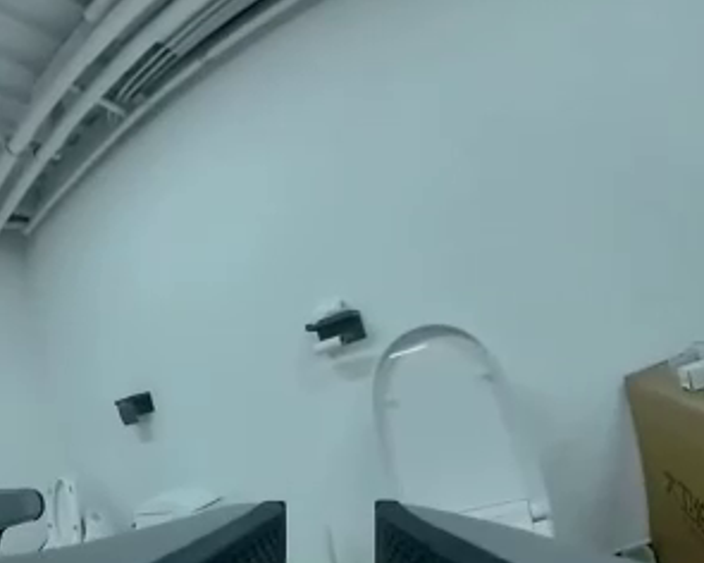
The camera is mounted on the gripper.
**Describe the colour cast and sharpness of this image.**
The image has a cool blue-green tint and looks rather soft.

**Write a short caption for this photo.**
Gripper facing a raised toilet seat

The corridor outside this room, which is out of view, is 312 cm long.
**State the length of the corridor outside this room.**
312 cm

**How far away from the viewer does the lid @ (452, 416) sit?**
85 centimeters.

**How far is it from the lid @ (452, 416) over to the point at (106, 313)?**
175 centimeters.

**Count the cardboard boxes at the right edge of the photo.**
There is one cardboard box.

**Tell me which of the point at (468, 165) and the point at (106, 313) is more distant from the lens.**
The point at (106, 313).

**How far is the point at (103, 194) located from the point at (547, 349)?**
221 centimeters.

